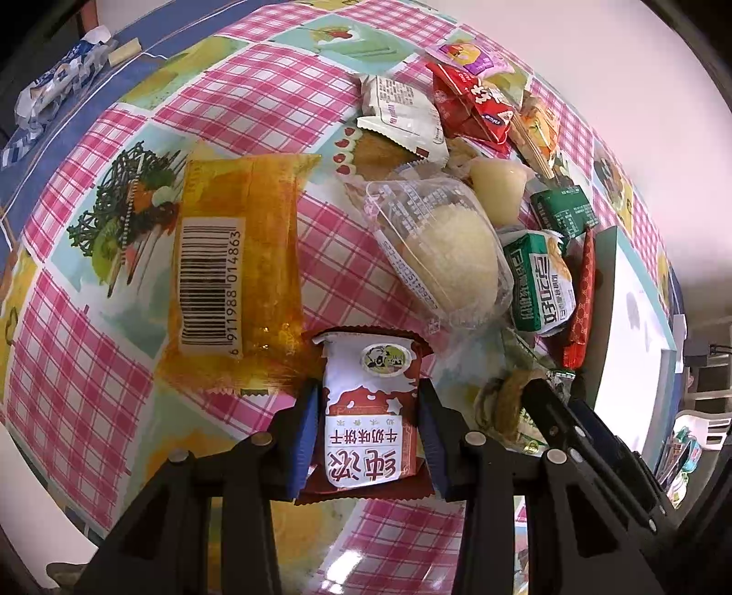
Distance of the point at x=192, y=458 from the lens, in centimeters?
It's about 6.4 centimeters away.
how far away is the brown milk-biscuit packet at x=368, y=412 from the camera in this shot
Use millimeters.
It's 104 millimeters away.
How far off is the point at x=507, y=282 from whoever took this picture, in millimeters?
Roughly 123 millimeters from the viewpoint.
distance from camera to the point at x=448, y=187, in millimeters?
About 111 millimeters.
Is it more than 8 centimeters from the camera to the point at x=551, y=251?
yes
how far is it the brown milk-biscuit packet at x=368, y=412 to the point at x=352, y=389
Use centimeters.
That's roughly 1.1 centimeters.
